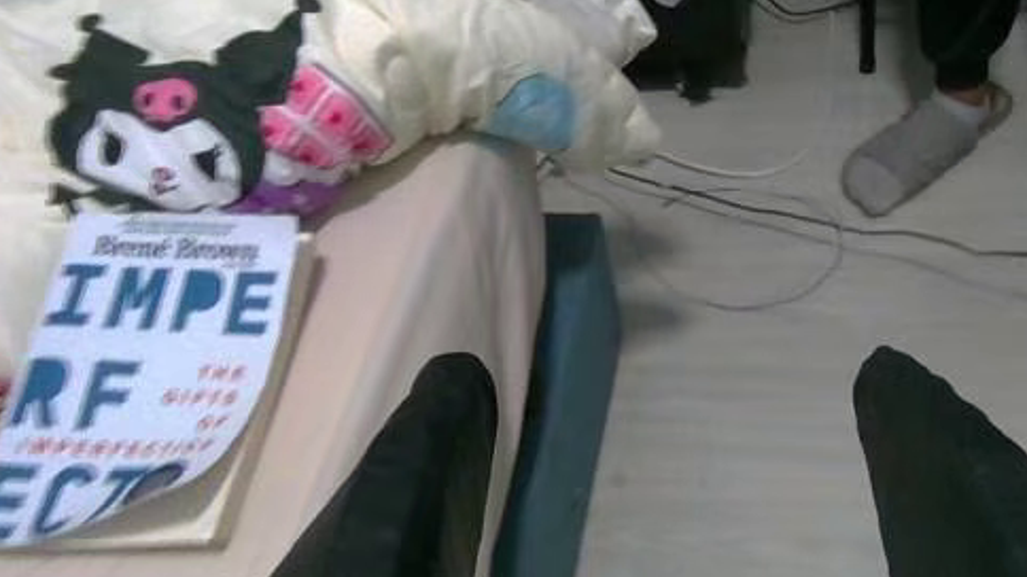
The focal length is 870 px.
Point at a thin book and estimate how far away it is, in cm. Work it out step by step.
Pixel: (126, 380)
Endpoints: (92, 528), (203, 214)
Apparent size = sqrt((203 - 92)^2 + (528 - 214)^2) = 333 px
Physical size: about 19.5 cm
Depth = focal length * physical size / apparent size = 870 * 19.5 / 333 = 50.9 cm
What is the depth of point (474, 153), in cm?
67.1
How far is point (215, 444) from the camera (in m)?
0.48
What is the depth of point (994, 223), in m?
1.09
